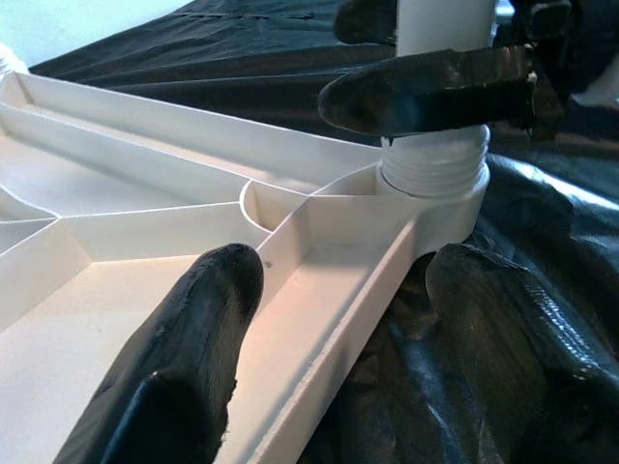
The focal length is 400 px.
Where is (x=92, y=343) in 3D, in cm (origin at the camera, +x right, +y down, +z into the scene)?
(-10.0, 5.1, 17.7)

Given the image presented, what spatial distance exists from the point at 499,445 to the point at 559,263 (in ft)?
0.463

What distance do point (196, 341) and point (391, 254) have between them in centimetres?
10.3

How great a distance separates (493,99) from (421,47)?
3.2cm

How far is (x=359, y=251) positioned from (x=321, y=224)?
2.2cm

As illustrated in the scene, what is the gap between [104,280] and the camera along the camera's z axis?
0.669ft

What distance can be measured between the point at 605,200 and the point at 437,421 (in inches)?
5.93

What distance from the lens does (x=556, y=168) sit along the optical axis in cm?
22.5

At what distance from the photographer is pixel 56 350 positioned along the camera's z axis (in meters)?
0.178

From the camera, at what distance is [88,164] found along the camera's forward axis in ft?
0.933

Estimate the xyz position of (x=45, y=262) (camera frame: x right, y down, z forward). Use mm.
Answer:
(-134, 16, 196)

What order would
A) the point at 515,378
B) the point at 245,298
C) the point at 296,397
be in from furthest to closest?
the point at 296,397
the point at 245,298
the point at 515,378

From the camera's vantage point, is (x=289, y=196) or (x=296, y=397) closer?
(x=296, y=397)

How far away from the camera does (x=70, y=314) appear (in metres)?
0.192

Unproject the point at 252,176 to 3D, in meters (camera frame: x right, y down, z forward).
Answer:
(-0.038, -0.034, 0.246)

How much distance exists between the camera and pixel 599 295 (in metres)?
0.168

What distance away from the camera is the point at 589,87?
0.142m

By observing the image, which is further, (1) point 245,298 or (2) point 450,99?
(2) point 450,99

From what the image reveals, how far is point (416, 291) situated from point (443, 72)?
96 millimetres

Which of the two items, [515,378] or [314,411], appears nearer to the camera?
[515,378]

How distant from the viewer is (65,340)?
181 mm

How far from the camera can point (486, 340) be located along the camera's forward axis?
0.073m

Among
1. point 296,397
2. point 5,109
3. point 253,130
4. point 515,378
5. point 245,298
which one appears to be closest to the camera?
point 515,378
